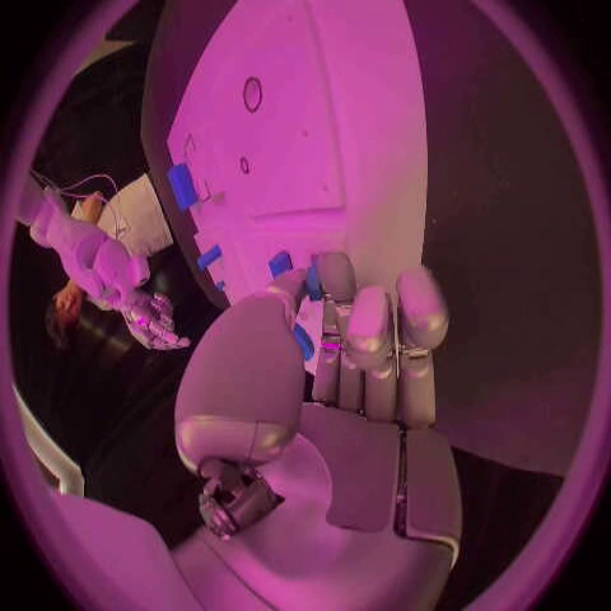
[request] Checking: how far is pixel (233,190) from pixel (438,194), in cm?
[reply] It's about 18.6 cm.
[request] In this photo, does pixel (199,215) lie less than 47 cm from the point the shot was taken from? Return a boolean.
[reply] true
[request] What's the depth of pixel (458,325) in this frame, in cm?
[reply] 9.8 cm from the camera.
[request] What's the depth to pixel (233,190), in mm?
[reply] Roughly 165 mm from the viewpoint.
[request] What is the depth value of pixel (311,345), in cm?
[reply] I'd estimate 23.4 cm.
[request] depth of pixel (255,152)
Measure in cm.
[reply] Maybe 11.8 cm.
